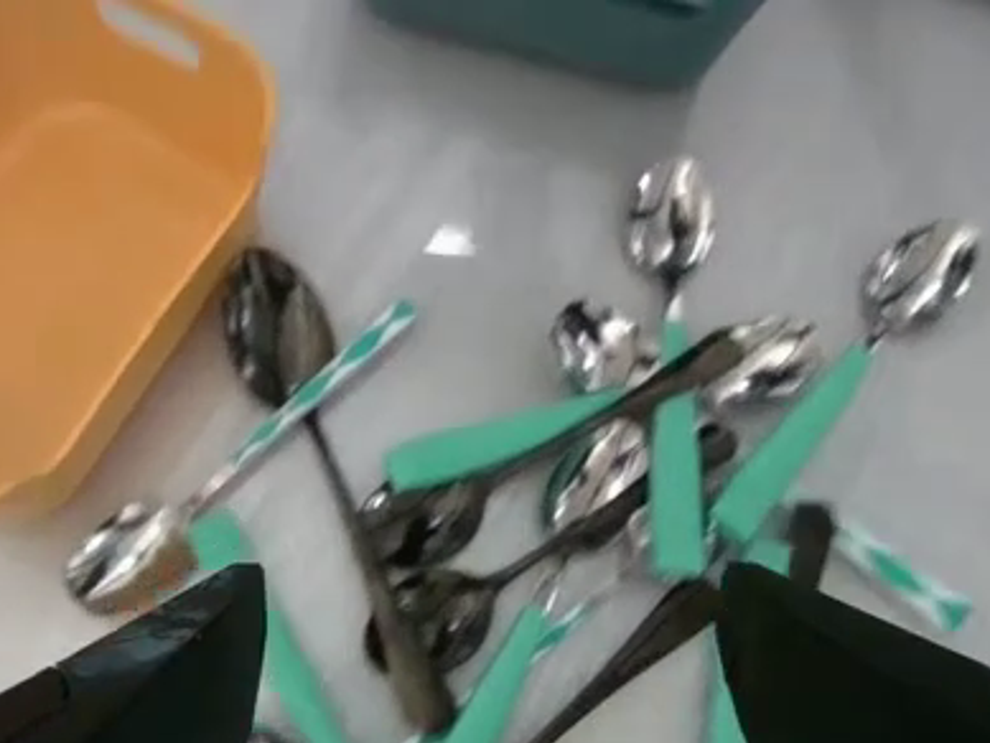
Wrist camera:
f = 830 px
Hooking the teal-handled utensil located at (920,276) and towing it leftward across the picture would take it which way, away from the centre or toward the centre?
[A] away from the centre
[B] toward the centre
Answer: B
To swap the teal handle located at (754,492) and the teal-handled utensil located at (920,276), which way should someone at the camera slide the teal-handled utensil located at (920,276), left or right?
[A] right
[B] left
Answer: B
If the gripper slid straight sideways into the black spoon located at (276,316), which side of the black spoon located at (276,316), as the camera sees it, would take the hit, left or right?
[A] left
[B] right
Answer: B
Suppose the teal handle located at (754,492) and a cup placed at the exact middle of the image trade positions. Which way does the teal handle located at (754,492) travel, right or left?
[A] left
[B] right
Answer: A
